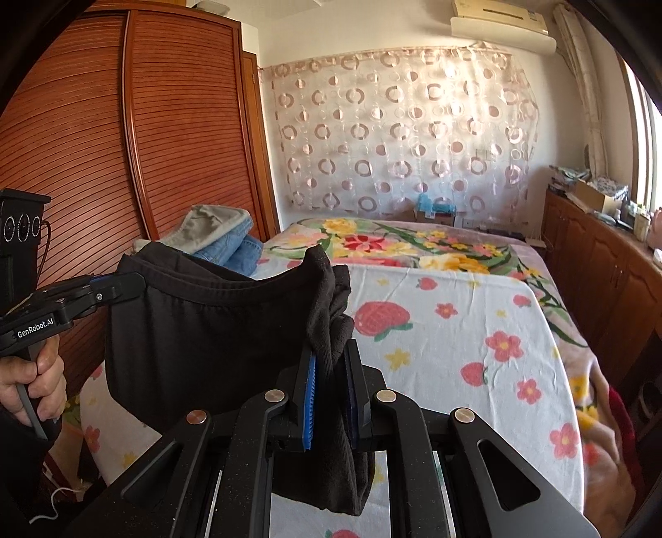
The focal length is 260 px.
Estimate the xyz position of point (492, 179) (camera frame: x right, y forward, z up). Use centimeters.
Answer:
(116.5, 155.8, 76.0)

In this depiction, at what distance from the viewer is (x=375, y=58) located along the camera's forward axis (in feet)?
4.541

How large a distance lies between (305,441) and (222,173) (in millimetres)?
1249

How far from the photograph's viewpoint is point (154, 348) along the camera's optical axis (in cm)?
15.2

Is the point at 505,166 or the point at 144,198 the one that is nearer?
the point at 144,198

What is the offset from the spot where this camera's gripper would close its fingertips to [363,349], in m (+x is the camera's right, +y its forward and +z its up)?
(0.035, 0.161, -0.036)

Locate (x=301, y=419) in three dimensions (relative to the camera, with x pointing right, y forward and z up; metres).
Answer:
(-0.009, 0.071, -0.039)

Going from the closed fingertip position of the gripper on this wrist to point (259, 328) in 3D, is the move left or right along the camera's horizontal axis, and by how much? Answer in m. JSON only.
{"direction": "left", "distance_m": 0.044}

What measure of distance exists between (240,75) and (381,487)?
1.557 meters

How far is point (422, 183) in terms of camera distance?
181.4cm

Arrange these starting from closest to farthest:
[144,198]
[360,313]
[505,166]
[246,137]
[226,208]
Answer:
[360,313]
[226,208]
[144,198]
[246,137]
[505,166]

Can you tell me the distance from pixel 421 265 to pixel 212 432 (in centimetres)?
106.1

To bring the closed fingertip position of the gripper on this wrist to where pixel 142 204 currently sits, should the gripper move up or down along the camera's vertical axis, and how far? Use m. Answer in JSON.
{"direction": "up", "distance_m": 0.309}

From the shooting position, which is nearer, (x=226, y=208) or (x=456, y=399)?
(x=456, y=399)

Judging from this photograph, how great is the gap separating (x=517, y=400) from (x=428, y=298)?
192mm

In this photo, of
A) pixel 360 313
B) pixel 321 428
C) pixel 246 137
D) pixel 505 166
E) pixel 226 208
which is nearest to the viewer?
pixel 321 428

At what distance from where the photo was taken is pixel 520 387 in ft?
0.675

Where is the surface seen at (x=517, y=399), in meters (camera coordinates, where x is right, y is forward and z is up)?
(0.184, 0.196, -0.113)

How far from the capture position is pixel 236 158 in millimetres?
1133

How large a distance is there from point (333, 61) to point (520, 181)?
1661 millimetres

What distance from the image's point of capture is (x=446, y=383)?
0.233 meters

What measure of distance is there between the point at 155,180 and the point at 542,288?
1.531m

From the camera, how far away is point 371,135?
1.745m

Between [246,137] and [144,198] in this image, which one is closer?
[144,198]

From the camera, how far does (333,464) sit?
3.69 inches

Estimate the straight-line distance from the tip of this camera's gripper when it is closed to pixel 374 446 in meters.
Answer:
0.065

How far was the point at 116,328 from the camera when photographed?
0.471 ft
